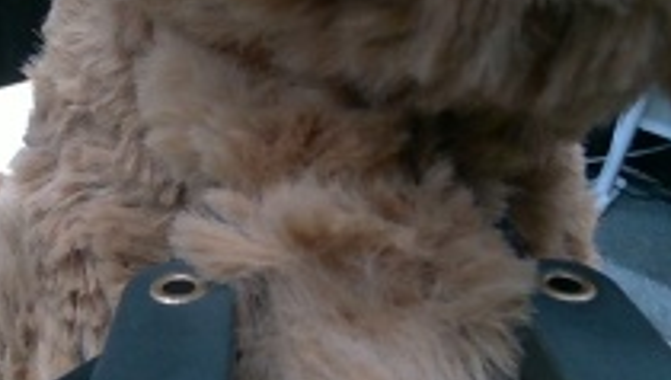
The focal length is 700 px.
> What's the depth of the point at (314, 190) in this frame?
Around 7.7 centimeters
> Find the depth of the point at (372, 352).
Around 7.1 centimeters
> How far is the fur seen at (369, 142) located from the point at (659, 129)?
Around 199.9 centimeters
